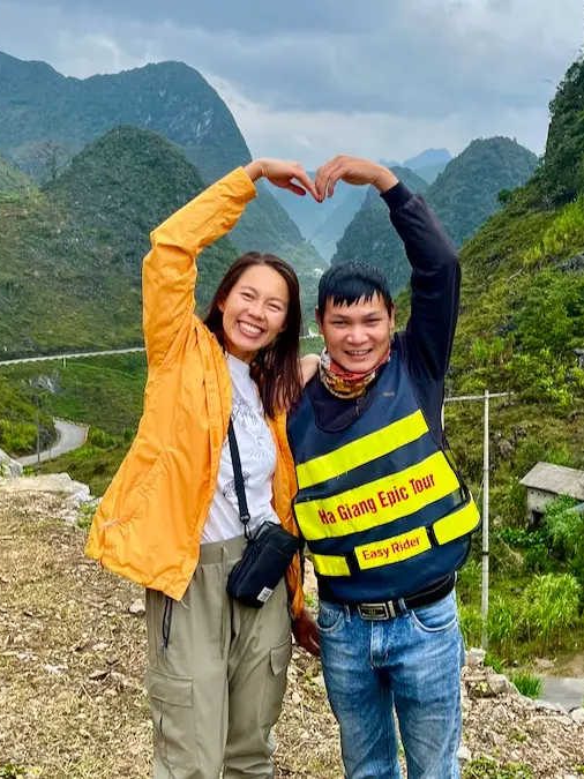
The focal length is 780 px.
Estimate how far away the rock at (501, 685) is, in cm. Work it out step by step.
Edges: (488, 685), (514, 685)
True size ≈ 15.5 cm
Size in the image = 514 - 488 = 26 px
Depth = focal length · true size / size in the image = 780 · 15.5 / 26 = 465.0 cm
